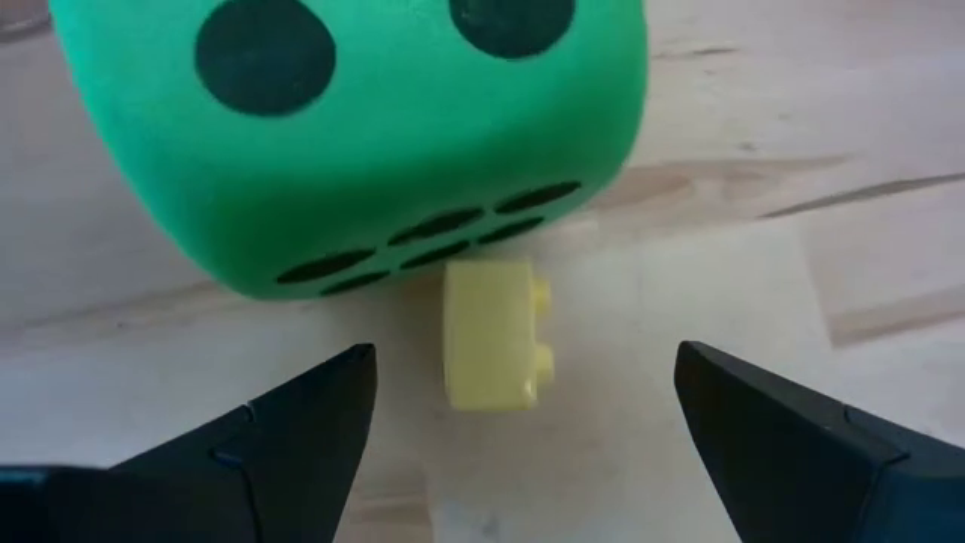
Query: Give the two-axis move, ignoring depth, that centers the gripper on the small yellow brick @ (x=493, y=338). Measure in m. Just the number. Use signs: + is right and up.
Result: (-0.009, 0.006)
